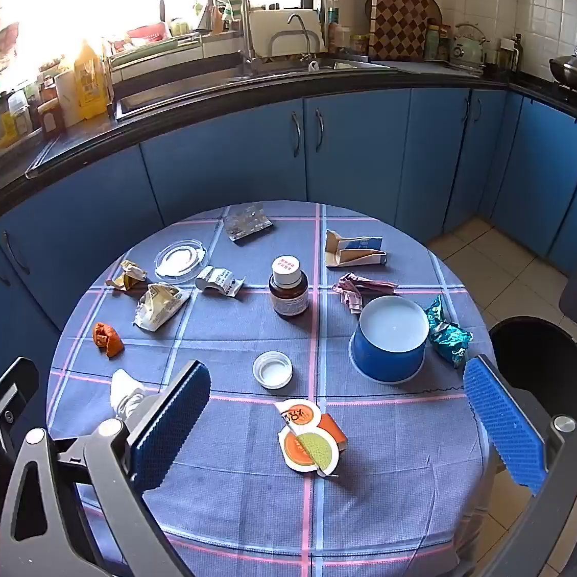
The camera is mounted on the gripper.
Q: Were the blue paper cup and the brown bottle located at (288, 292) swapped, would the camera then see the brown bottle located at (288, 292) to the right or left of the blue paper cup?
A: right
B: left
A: A: right
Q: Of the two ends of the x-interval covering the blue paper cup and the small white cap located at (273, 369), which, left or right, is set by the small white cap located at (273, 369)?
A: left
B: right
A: A: left
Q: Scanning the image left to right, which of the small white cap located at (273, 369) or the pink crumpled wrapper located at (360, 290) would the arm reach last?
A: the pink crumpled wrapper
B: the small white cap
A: A: the pink crumpled wrapper
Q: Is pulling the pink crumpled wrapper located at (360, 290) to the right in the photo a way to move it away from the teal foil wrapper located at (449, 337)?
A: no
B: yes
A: A: no
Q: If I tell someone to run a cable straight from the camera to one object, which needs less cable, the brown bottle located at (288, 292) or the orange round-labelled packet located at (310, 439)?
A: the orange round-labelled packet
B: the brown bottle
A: A: the orange round-labelled packet
